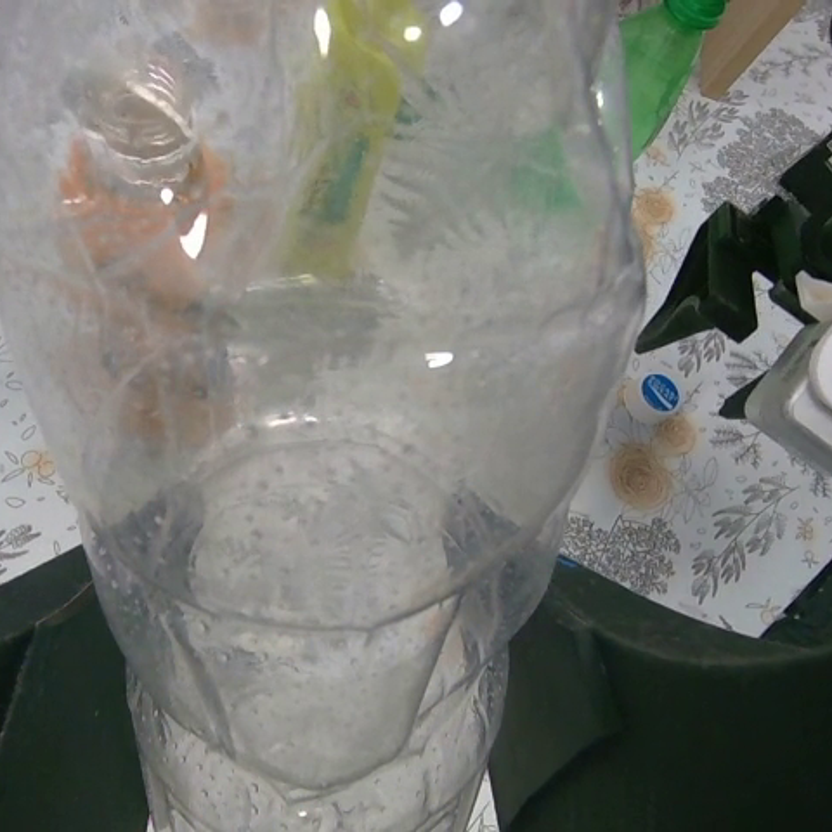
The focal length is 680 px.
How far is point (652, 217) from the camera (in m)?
0.476
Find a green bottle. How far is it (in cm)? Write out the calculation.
Position in the image: (663, 39)
Endpoints: (624, 47), (687, 80)
Size in the image = sqrt((687 - 624)**2 + (80 - 47)**2) = 71 px
Physical size ~ 3.8 cm
Depth = focal length * physical size / size in the image = 680 * 3.8 / 71 = 36.4 cm
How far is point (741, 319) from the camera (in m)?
0.265
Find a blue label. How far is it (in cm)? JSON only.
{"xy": [659, 390], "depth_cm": 42.3}
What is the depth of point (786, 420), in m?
0.218
